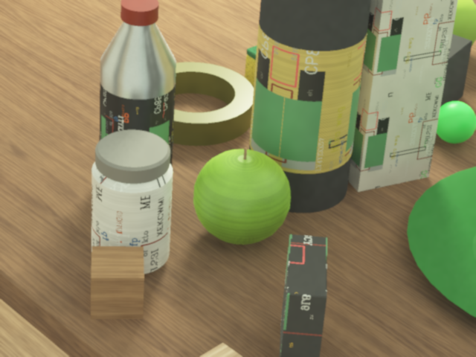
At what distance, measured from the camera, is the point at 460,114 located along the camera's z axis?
127.0 cm

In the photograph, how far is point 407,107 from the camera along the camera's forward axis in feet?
3.894

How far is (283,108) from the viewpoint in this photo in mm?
1134

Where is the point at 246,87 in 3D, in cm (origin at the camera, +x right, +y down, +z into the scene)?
(0.8, -8.5, 130.9)

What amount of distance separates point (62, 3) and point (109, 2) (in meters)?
0.050

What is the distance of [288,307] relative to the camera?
968 millimetres

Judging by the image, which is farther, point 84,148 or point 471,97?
point 471,97

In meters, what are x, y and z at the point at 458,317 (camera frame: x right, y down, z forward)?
(0.170, 0.107, 1.081)

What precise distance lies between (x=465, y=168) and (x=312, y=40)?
0.242m

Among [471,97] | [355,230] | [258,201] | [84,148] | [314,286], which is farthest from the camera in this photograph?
[471,97]

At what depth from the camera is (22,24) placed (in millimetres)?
1437

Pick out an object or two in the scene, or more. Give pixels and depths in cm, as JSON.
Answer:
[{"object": "box", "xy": [304, 297], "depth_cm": 96.2}]

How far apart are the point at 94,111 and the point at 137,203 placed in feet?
0.884

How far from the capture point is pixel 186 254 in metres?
1.126

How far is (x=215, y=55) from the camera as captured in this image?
4.617 ft

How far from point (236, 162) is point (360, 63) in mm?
130

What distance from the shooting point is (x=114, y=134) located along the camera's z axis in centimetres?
107.6
